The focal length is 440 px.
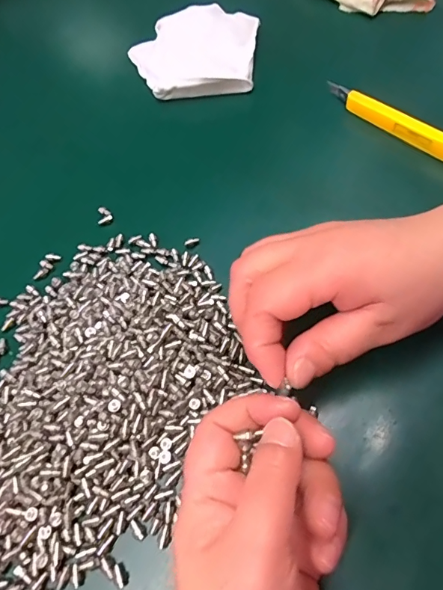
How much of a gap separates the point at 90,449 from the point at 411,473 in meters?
0.17

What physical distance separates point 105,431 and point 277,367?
0.335ft

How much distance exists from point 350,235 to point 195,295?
114 mm

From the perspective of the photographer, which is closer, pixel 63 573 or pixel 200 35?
pixel 63 573

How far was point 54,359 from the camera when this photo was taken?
0.882 ft

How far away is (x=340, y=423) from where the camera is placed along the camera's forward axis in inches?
9.58

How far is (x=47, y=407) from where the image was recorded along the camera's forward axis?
10.22 inches

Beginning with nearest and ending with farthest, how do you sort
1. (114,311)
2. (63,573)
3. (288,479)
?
(288,479) → (63,573) → (114,311)

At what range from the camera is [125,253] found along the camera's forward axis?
30.2 centimetres

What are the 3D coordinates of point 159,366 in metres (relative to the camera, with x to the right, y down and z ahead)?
(-0.034, 0.039, 0.254)

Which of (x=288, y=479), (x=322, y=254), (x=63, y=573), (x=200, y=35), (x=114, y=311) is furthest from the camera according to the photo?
(x=200, y=35)

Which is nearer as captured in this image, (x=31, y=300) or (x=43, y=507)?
(x=43, y=507)

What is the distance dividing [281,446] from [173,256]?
15.3cm

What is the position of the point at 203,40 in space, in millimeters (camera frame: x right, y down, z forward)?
(-16, -222, 362)

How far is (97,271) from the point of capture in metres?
0.30

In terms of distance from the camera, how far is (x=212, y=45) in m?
0.36

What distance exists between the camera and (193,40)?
36.4 centimetres

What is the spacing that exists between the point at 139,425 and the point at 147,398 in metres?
0.01

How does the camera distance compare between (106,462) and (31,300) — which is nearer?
(106,462)

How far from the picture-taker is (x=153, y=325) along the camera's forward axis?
267 mm

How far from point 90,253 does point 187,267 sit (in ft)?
0.23

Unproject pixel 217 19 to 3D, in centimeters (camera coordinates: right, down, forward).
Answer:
(-0.4, -24.6, 36.7)

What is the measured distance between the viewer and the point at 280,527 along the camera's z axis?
0.557ft
